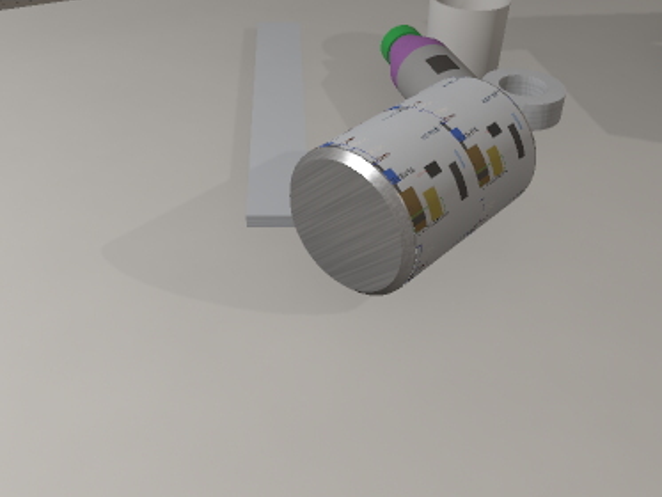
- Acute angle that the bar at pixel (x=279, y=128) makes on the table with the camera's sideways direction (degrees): 87
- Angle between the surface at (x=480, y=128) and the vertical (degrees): 55
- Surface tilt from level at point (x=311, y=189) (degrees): 90
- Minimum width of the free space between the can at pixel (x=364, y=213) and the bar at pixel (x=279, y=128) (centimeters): 1.5
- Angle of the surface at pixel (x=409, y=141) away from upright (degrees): 75
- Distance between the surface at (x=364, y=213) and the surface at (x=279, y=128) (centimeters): 16.0
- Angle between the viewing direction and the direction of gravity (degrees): 52
